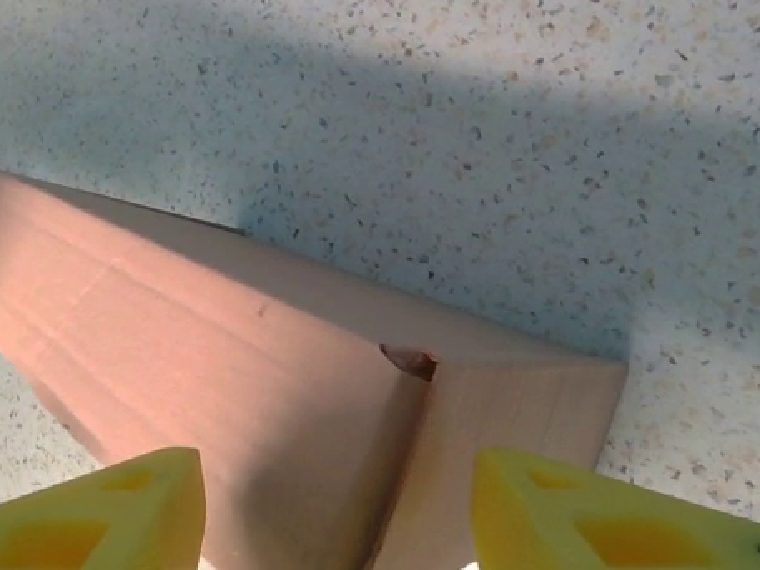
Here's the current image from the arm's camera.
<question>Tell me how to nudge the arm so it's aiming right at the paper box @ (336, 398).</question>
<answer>right by 0 millimetres / up by 10 millimetres</answer>
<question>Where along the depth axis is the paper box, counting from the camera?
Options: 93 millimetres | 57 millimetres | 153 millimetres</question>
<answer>93 millimetres</answer>
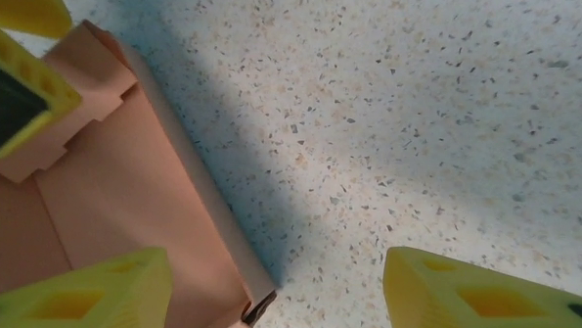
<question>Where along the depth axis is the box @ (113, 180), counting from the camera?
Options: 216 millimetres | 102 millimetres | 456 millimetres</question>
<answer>216 millimetres</answer>
